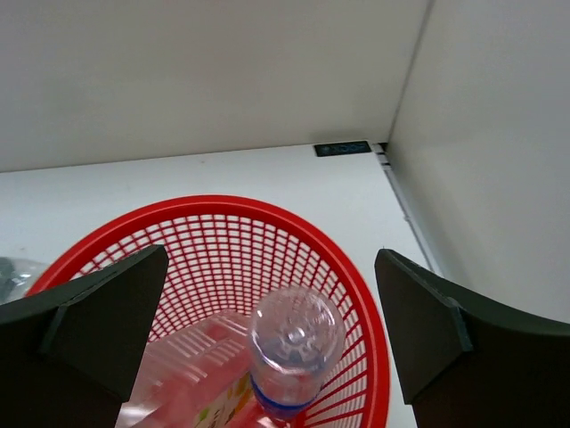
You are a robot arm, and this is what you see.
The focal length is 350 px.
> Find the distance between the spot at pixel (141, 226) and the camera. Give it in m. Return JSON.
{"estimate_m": 0.296}
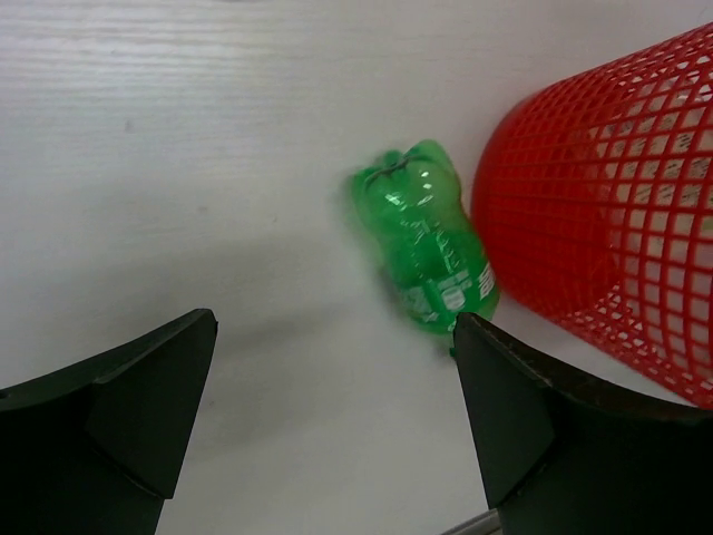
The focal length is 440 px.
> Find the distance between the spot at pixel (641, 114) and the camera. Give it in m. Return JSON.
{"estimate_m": 0.202}
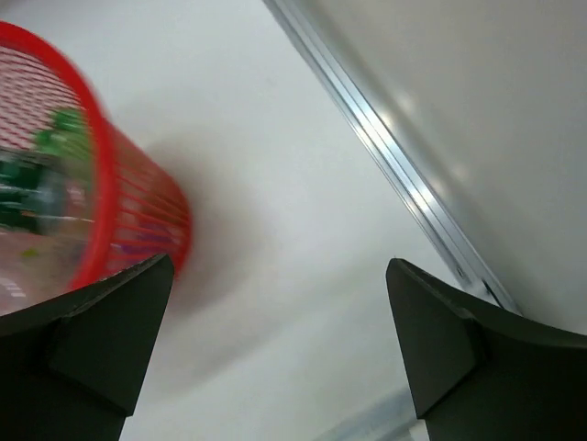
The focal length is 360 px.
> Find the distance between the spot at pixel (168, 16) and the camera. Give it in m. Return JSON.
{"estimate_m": 0.471}
